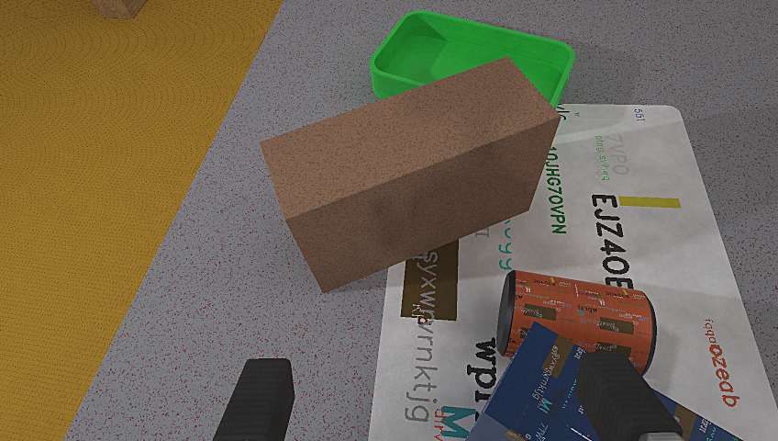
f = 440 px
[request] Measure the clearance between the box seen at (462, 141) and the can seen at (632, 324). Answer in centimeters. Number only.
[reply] 6.9
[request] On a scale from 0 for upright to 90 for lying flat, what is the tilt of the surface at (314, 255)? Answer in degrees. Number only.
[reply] 0
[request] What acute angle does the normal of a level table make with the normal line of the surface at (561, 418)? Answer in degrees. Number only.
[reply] 0
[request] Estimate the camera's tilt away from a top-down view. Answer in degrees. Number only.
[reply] 32
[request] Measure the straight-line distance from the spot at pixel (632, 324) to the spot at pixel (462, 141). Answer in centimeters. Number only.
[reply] 18.9
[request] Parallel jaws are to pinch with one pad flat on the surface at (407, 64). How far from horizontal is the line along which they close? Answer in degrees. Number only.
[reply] 90
